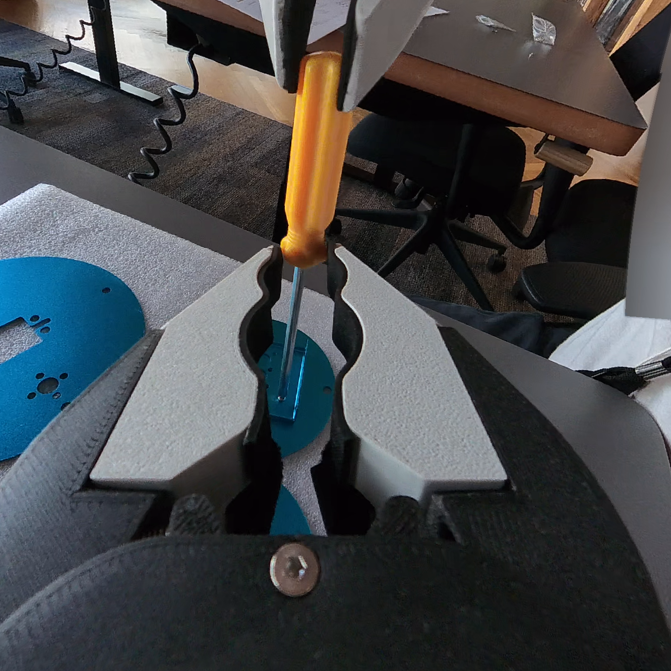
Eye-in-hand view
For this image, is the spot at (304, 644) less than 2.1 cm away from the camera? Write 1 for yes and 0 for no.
0
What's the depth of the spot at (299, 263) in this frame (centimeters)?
14.2 cm.
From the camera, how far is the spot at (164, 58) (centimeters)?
211.8 cm.
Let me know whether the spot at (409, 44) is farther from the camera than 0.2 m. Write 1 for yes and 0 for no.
1
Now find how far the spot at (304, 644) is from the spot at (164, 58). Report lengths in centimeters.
283.2 cm.
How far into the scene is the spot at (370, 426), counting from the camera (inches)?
3.0 in.
